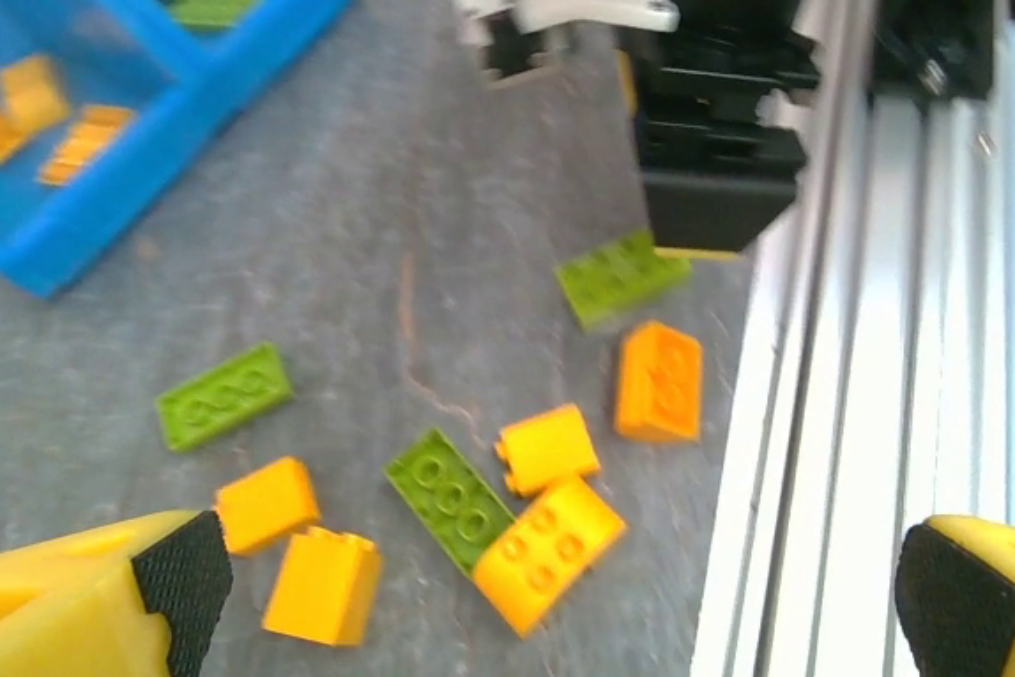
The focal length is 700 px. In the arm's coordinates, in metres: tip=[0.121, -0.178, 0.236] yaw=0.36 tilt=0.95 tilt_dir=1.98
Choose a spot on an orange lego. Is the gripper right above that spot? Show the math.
Orange lego: pixel (568, 529)
Spot straight below the gripper: (610, 624)
Gap right in the picture ≈ -0.014 m
Gap up in the picture ≈ 0.033 m
Picture right, in the arm's axes = (cos(yaw), sin(yaw)) = (cos(0.36), sin(0.36)) = (0.936, 0.352)
Picture up, in the arm's axes = (-sin(yaw), cos(yaw)) = (-0.352, 0.936)
Move = gap right * picture right + gap up * picture up = -0.014 * (0.936, 0.352) + 0.033 * (-0.352, 0.936) = (-0.025, 0.026) m
Target = tip + move = (0.121, -0.178) + (-0.025, 0.026) = (0.096, -0.152) m
Length of the move = sqrt((-0.025)^2 + 0.026^2) = 0.036 m
Lined up (within 0.02 m)? 0.036 >= 0.02, so no
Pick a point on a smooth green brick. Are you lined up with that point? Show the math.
Smooth green brick: pixel (623, 276)
Spot straight below the gripper: (610, 624)
Gap right in the picture ≈ 0.014 m
Gap up in the picture ≈ 0.161 m
Picture right, in the arm's axes = (cos(yaw), sin(yaw)) = (cos(0.36), sin(0.36)) = (0.936, 0.352)
Picture up, in the arm's axes = (-sin(yaw), cos(yaw)) = (-0.352, 0.936)
Move = gap right * picture right + gap up * picture up = 0.014 * (0.936, 0.352) + 0.161 * (-0.352, 0.936) = (-0.044, 0.156) m
Target = tip + move = (0.121, -0.178) + (-0.044, 0.156) = (0.077, -0.022) m
Length of the move = sqrt((-0.044)^2 + 0.156^2) = 0.162 m
Lined up (within 0.02 m)? 0.162 >= 0.02, so no
